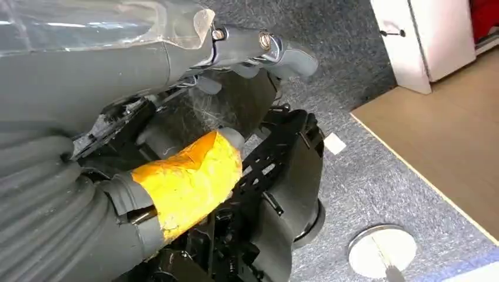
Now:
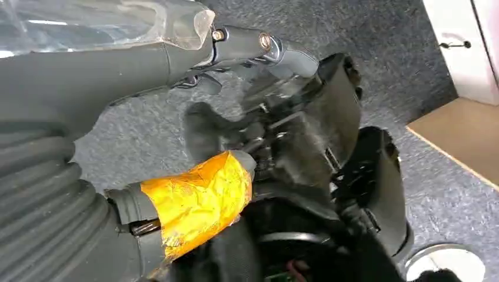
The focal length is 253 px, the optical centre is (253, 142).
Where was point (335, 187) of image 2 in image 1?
[250, 169]
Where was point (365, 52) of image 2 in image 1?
[311, 36]
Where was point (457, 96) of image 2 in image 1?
[396, 85]
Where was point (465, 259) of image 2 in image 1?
[401, 238]
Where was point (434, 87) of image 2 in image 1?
[376, 75]
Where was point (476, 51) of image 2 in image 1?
[410, 40]
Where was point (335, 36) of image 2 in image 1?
[281, 17]
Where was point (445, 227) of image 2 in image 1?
[385, 209]
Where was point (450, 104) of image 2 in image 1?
[390, 92]
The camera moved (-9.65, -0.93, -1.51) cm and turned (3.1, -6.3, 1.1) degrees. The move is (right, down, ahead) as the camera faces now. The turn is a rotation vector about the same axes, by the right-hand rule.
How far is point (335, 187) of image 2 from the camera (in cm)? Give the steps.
Match in image 1: (250, 169)
Lens distortion: small
Without the rotation = (250, 169) rotated by (-3.1, 6.3, -1.1) degrees = (279, 183)
Disparity in x = 279 - 335 = -56 px
Pixels from centre = 279 - 253 = 26 px
Depth = (focal length * move right - pixels from centre * move ahead) / disparity = (253 * (-9.65) - 26 * (-1.51)) / (-56) = (-2441.45 - (-39.26)) / (-56) = -2402.19 / (-56) = 42.9 cm
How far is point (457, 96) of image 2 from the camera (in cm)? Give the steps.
Match in image 1: (396, 85)
Lens distortion: small
Without the rotation = (396, 85) rotated by (-3.1, 6.3, -1.1) degrees = (432, 93)
Disparity in x = 432 - 457 = -25 px
Pixels from centre = 432 - 253 = 179 px
Depth = (focal length * move right - pixels from centre * move ahead) / disparity = (253 * (-9.65) - 179 * (-1.51)) / (-25) = (-2441.45 - (-270.29)) / (-25) = -2171.16 / (-25) = 86.8 cm
